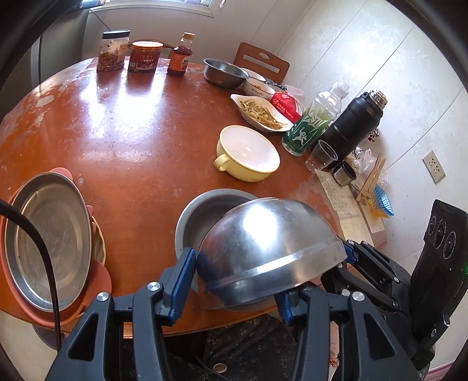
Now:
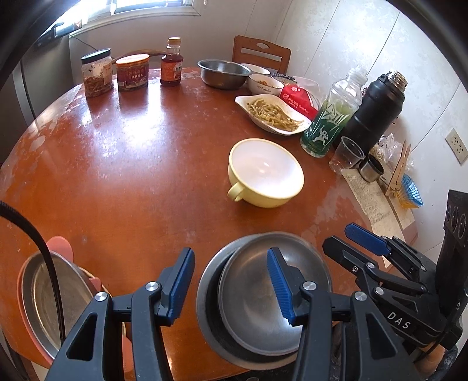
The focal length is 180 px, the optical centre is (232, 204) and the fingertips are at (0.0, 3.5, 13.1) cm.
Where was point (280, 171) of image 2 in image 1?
[261, 157]
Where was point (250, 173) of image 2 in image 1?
[235, 153]
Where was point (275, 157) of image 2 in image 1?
[258, 145]
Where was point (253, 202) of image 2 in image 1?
[234, 175]
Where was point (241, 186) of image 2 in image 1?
[227, 156]
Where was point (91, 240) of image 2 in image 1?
[86, 183]
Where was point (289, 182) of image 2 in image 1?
[267, 164]
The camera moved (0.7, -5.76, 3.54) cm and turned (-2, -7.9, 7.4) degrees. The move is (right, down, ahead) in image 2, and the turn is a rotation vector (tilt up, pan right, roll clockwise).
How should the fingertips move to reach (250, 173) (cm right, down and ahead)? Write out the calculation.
In image 1: (235, 153)
Lens distortion: small
Without the rotation = (235, 153) rotated by (2, 7.9, -7.4) degrees = (253, 144)
Shift in y = 144 - 173 = -29 px
Pixels from centre = 144 - 204 = -60 px
Depth = (focal length * move down - pixels from centre * move ahead) / shift = (180 * (-5.76) - (-60) * 3.54) / (-29) = (-1036.8 - (-212.4)) / (-29) = -824.4 / (-29) = 28.4 cm
Right of the camera = (x - centre x) * depth / focal length = (250 - 232) * 28.4 / 180 = 2.8 cm
Down from the camera = (y - centre y) * depth / focal length = (173 - 204) * 28.4 / 180 = -4.9 cm
Offset = (right, down, depth) - fingertips = (2.8, -4.9, 28.4) - (0.0, 3.5, 13.1) = (2.8, -8.4, 15.3) cm
Would the fingertips close on that exact spot? no
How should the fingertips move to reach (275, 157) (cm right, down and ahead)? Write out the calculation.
In image 1: (258, 145)
Lens distortion: too large to triangulate
Depth ≈ 28.3 cm
Right of the camera ≈ 7.2 cm
Down from the camera ≈ -7.7 cm
Offset = (right, down, depth) - fingertips = (7.2, -7.7, 28.3) - (0.0, 3.5, 13.1) = (7.2, -11.2, 15.2) cm
Would the fingertips close on that exact spot? no
